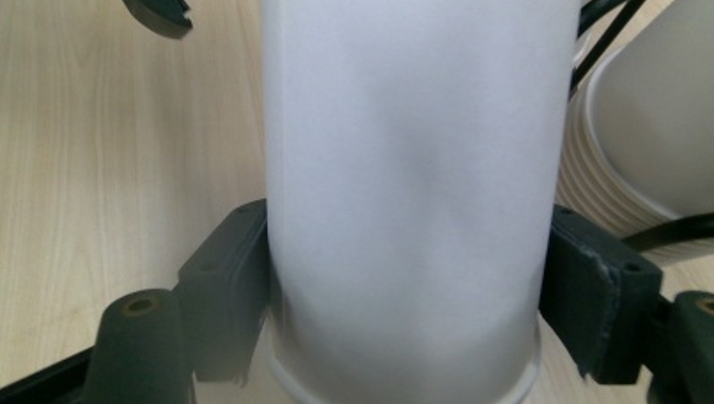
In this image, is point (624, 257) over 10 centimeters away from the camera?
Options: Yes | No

No

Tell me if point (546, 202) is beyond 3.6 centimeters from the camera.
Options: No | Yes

Yes

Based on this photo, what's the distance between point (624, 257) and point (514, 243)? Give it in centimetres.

2.1 centimeters

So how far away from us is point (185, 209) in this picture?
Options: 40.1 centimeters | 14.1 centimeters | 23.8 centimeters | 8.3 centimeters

23.8 centimeters

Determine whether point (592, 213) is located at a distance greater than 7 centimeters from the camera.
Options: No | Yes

Yes

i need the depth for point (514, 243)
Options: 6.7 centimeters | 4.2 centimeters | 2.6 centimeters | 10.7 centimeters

6.7 centimeters

